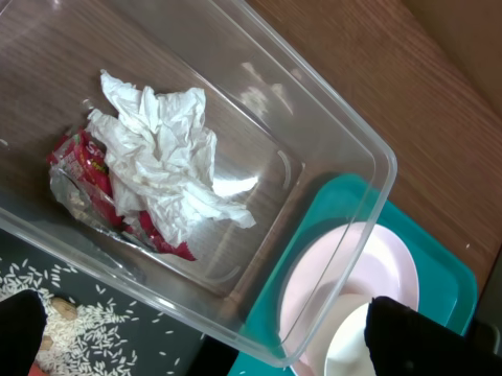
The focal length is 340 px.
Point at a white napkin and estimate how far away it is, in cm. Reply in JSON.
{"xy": [159, 142], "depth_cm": 26.7}
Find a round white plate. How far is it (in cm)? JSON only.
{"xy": [383, 276], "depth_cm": 39.5}
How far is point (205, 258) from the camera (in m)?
0.323
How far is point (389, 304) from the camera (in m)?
0.086
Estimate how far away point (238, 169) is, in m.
0.333
